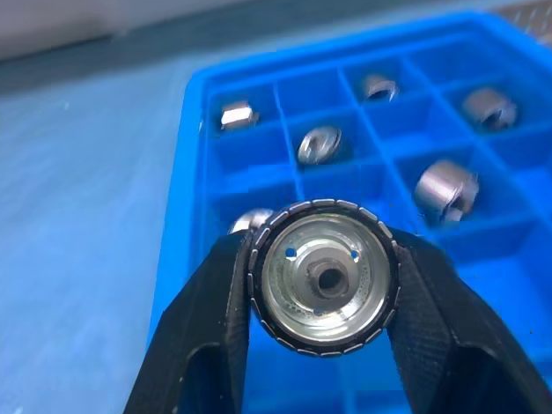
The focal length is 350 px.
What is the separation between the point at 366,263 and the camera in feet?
0.285

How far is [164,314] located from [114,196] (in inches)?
8.71

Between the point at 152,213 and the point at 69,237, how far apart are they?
2.42 inches

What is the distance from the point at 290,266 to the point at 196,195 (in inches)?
3.91

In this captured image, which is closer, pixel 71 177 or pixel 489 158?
pixel 489 158

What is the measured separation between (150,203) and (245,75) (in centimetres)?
11.9

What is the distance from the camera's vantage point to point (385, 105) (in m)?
0.227

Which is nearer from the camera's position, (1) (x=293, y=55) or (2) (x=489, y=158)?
(2) (x=489, y=158)

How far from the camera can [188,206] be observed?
0.166 m

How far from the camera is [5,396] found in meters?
0.168

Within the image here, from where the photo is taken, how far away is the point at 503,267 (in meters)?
0.164

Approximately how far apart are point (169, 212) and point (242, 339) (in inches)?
4.05

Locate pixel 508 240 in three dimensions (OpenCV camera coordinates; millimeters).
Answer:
(110, 16, 159)

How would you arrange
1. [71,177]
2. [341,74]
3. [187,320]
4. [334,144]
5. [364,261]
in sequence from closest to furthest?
[187,320]
[364,261]
[334,144]
[341,74]
[71,177]

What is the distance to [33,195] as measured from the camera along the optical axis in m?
0.284

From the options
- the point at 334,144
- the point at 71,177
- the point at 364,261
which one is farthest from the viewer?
the point at 71,177

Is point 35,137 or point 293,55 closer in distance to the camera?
point 293,55

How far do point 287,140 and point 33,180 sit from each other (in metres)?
0.237

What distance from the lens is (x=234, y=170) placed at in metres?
0.241

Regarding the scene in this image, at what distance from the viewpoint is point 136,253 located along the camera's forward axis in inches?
8.62

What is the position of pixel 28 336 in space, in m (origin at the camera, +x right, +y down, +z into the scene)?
(-0.139, 0.073, 0.190)

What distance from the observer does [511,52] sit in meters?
0.219

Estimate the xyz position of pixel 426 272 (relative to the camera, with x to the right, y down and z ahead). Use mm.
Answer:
(32, 14, 72)
